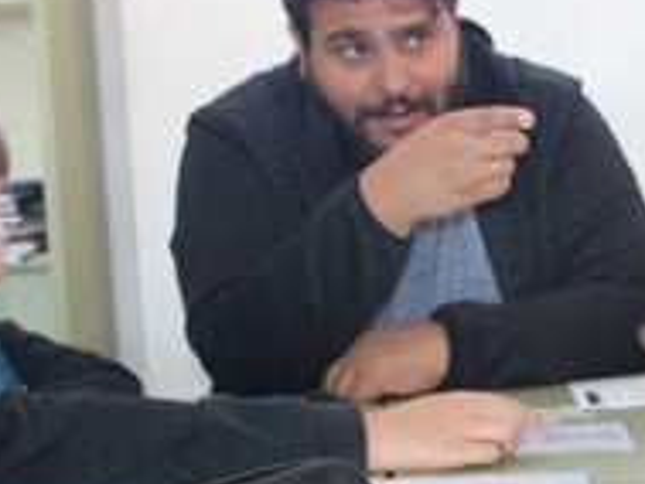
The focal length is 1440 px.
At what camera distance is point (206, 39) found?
8.72 feet

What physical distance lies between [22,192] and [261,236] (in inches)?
34.4

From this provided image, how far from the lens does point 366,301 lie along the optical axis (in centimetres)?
178

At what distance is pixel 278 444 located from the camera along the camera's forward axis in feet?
4.31

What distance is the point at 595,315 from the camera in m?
1.80

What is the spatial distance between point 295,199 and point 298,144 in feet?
0.28

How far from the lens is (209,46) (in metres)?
2.66

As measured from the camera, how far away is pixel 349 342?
1.82m

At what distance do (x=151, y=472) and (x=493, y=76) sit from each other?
1027 millimetres

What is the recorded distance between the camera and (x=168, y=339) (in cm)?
281

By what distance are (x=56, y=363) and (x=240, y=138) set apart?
486 millimetres

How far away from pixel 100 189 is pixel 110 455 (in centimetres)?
159

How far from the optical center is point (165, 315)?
9.18 ft

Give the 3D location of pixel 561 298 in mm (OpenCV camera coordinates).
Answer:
(306, 72, 1820)

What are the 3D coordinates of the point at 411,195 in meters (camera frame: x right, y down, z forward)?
(0.11, -0.06, 1.74)

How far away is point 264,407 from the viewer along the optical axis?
4.45ft

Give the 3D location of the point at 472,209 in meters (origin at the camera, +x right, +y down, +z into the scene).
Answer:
(0.22, -0.05, 2.04)
